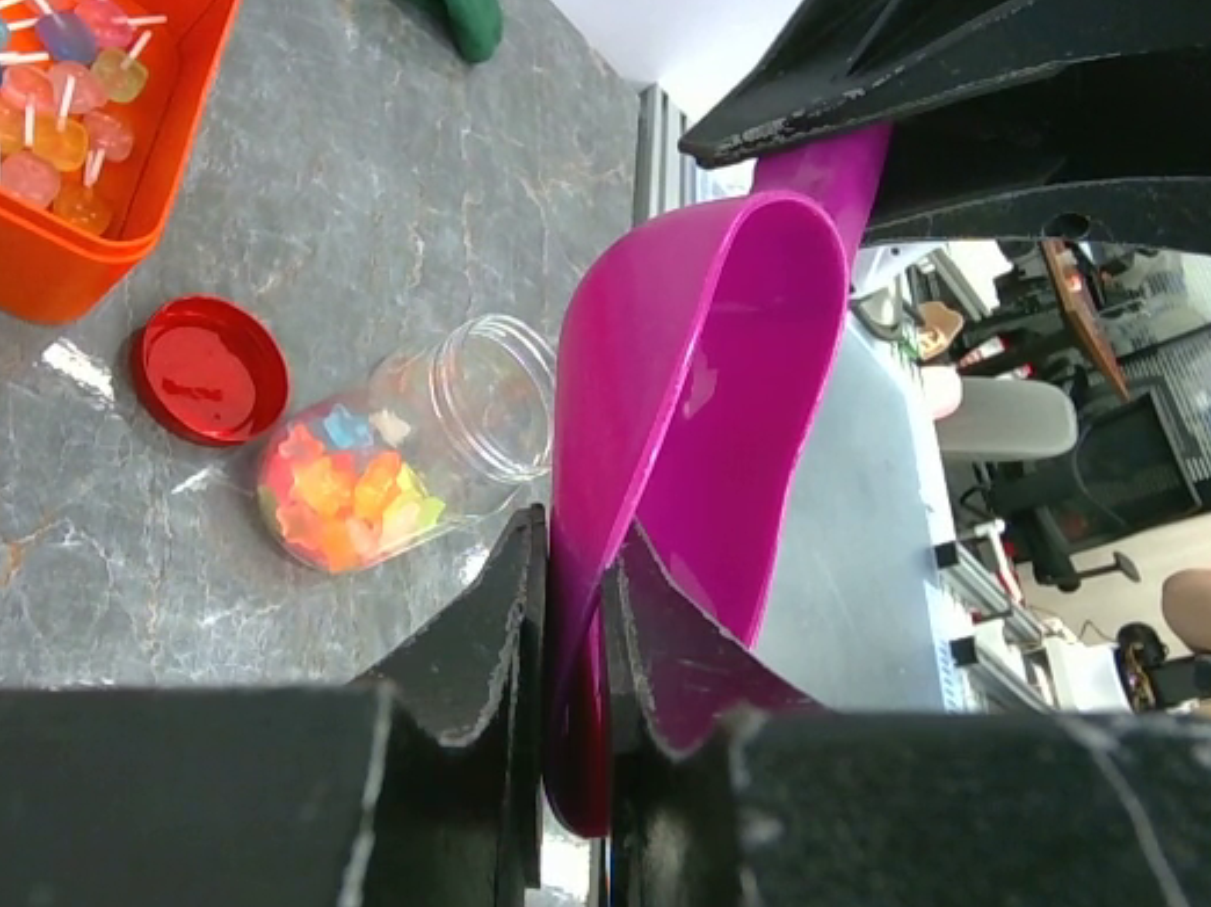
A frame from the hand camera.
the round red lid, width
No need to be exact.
About 6 cm across.
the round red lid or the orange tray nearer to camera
The closer one is the orange tray.
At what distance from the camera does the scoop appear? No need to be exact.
It's about 13 cm away.
